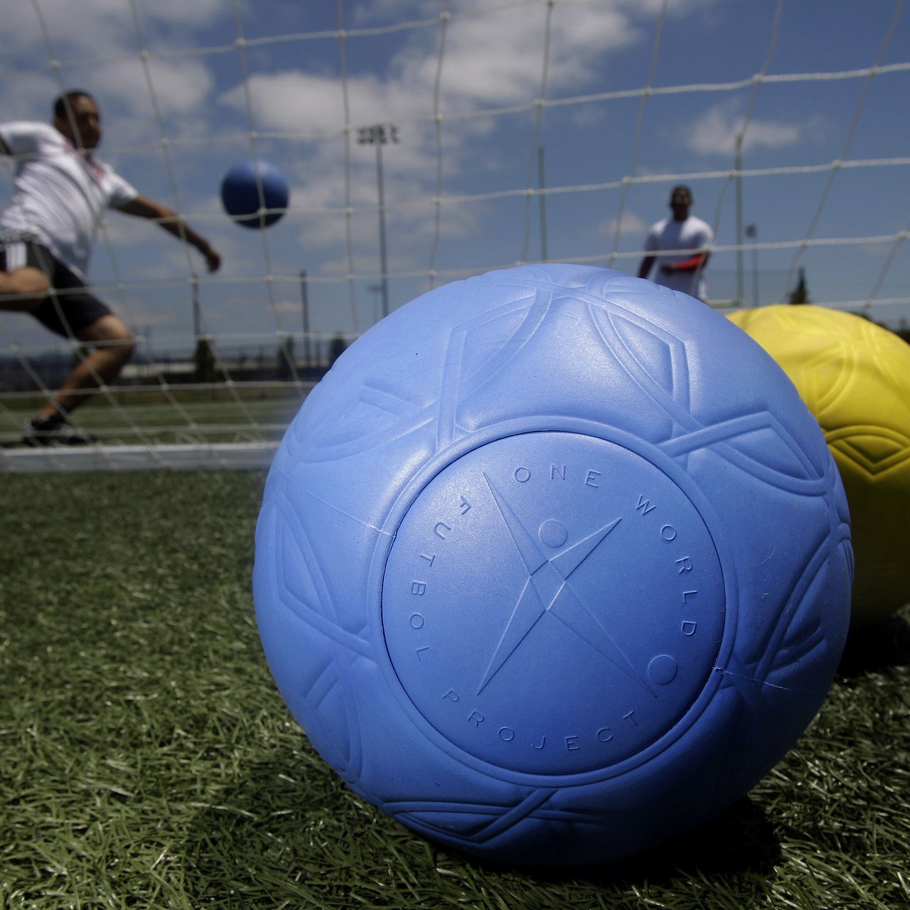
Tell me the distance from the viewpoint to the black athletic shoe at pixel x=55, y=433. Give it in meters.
approx. 4.408 meters
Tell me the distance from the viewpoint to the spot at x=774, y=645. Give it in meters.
approx. 1.755 meters
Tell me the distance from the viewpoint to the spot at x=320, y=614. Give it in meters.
approx. 1.795 meters
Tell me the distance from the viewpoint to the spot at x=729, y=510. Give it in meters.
approx. 1.738 meters
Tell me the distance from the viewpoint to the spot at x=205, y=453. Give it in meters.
approx. 4.518 meters
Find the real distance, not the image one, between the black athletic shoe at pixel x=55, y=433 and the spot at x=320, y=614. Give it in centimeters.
approx. 292.3 centimeters
